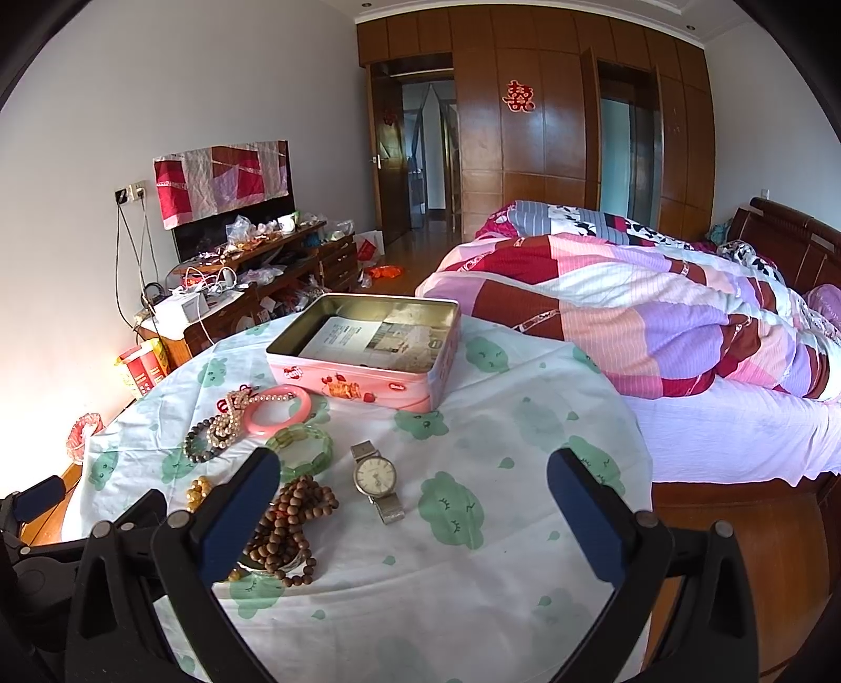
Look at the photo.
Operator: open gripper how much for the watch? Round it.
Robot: 3 centimeters
